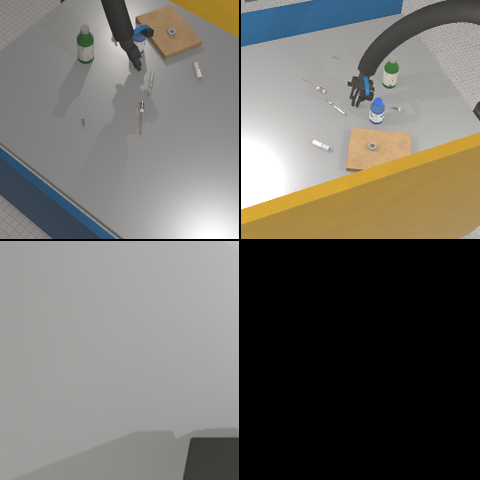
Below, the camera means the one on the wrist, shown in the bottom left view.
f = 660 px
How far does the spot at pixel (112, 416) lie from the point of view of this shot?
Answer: about 4.9 in
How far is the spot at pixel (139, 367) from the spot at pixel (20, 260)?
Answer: about 1.1 in
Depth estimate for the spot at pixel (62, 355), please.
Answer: about 4.8 in
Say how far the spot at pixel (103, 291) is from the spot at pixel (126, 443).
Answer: about 1.1 in
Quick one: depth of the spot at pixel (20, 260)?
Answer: about 4.6 in
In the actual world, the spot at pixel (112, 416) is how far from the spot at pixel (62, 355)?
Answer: about 0.6 in
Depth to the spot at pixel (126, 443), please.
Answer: about 5.0 in
